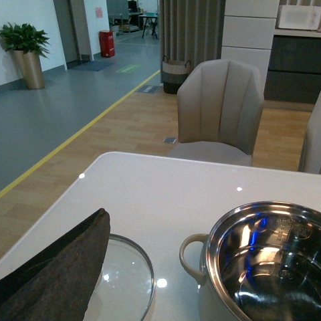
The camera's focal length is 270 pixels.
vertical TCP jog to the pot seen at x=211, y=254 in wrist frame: 218 mm down.
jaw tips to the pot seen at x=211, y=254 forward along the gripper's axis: 175 mm.
